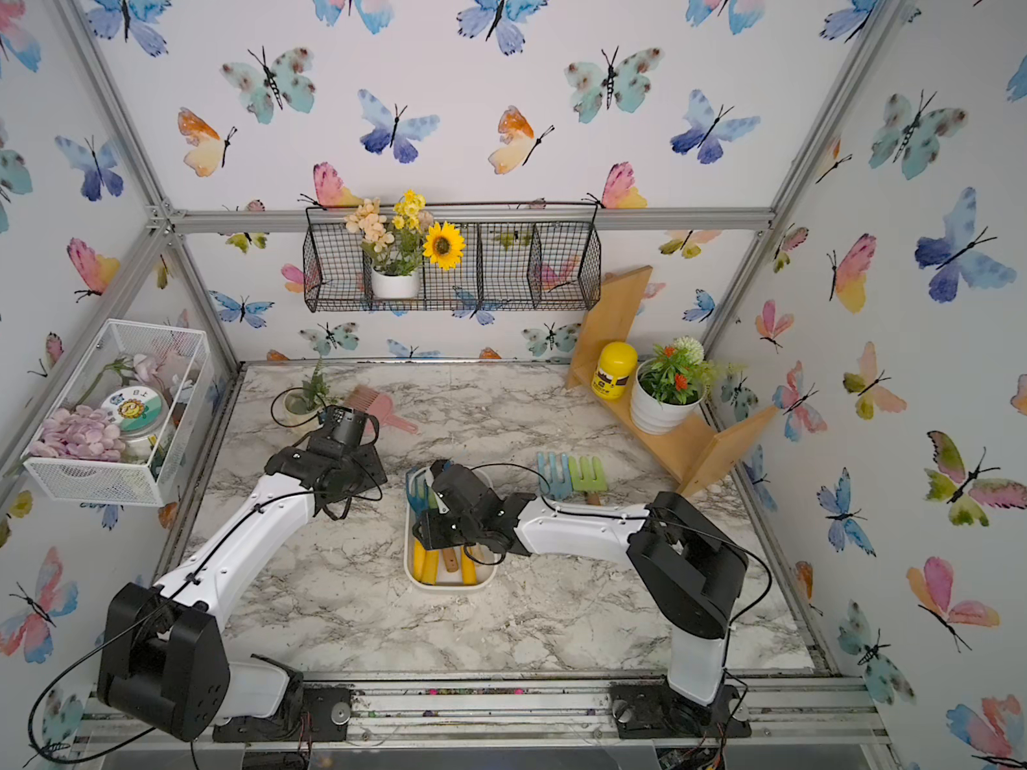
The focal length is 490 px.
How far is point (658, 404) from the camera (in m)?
0.891
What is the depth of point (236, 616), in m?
0.847
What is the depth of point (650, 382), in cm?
92.0
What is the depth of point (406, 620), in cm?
84.7
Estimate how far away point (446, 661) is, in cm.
80.6
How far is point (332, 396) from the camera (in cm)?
103.3
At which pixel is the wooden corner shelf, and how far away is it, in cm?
(688, 457), 95.6 cm
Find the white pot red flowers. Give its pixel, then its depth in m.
(669, 384), 0.885 m
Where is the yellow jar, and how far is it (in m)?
(618, 359), 0.995 m
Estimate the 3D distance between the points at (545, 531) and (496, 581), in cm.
31.8
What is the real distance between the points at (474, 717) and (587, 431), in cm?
62.1
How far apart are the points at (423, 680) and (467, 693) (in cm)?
7.4
